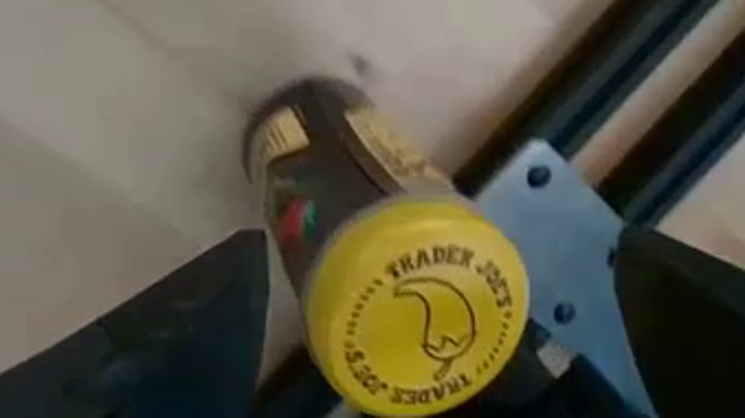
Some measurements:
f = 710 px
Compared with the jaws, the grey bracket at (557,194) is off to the right.
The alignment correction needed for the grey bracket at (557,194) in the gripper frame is 57mm to the right and 53mm down.
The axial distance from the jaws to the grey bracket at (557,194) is 140mm.
